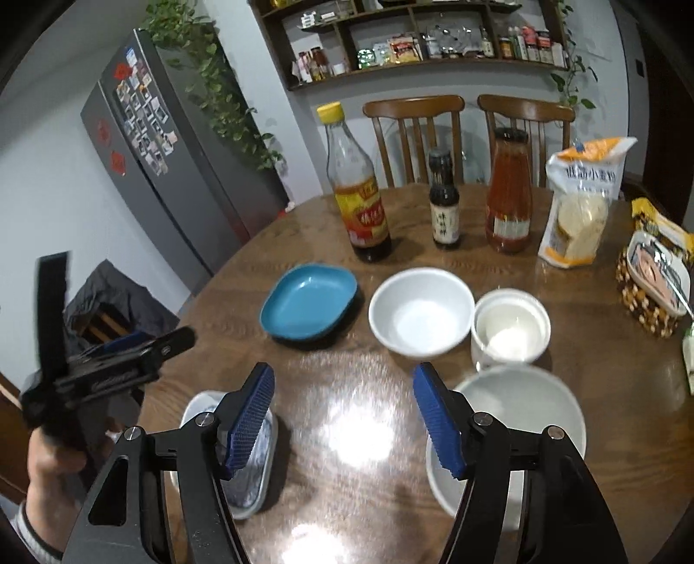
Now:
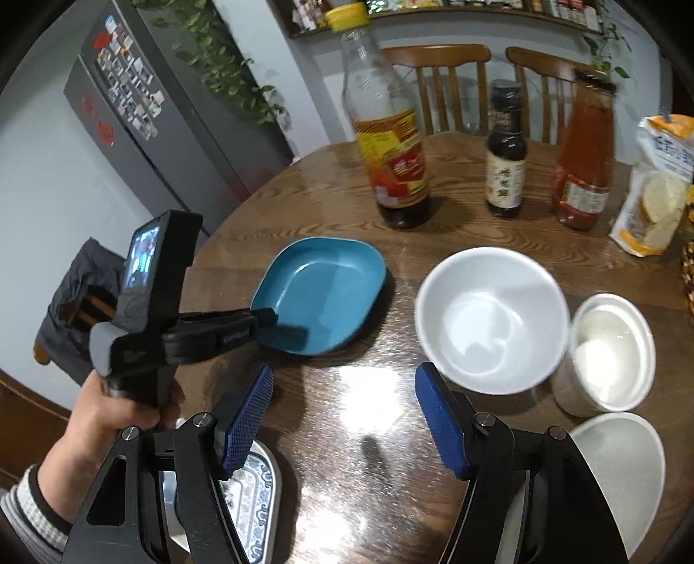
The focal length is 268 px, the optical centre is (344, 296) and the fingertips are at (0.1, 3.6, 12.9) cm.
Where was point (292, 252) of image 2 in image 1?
[289, 278]
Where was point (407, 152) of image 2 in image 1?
[370, 207]
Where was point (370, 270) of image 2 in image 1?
[345, 290]
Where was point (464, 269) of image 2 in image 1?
[403, 285]
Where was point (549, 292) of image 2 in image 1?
[464, 295]
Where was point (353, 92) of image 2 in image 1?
[333, 167]
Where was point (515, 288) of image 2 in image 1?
[443, 296]
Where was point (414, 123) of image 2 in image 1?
[375, 186]
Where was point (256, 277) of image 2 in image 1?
[262, 297]
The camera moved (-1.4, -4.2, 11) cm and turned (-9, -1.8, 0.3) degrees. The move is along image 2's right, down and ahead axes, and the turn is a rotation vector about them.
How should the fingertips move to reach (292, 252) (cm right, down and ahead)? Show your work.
Match in image 1: (289, 278)
Lens distortion: too large to triangulate
Depth by eye: about 29.8 cm
Right of the camera: about -5.9 cm
Down from the camera: about -5.1 cm
Offset = (right, down, depth) - fingertips = (-5.9, -5.1, 29.8) - (0.1, 3.6, 12.9) = (-6.0, -8.7, 16.9) cm
Between the fingers? no
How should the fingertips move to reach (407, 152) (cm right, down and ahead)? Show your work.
Match in image 1: (370, 207)
Lens distortion: too large to triangulate
Depth by eye: about 21.6 cm
Right of the camera: about 5.8 cm
Down from the camera: about -13.3 cm
Offset = (right, down, depth) - fingertips = (5.8, -13.3, 21.6) - (0.1, 3.6, 12.9) = (5.7, -16.9, 8.7) cm
Between the fingers? no
